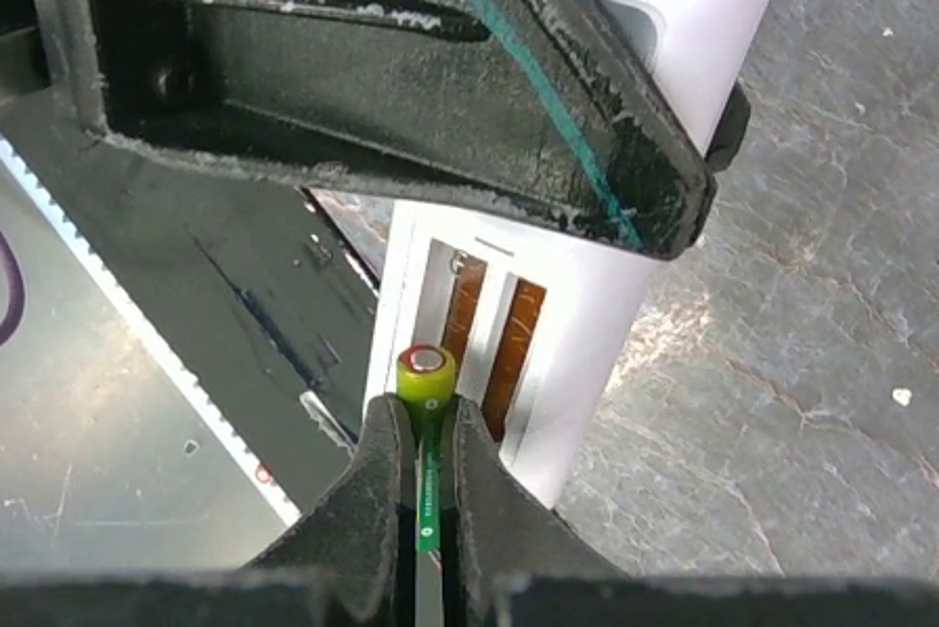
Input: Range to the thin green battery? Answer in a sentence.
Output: From the lens, the thin green battery is about 130mm away.
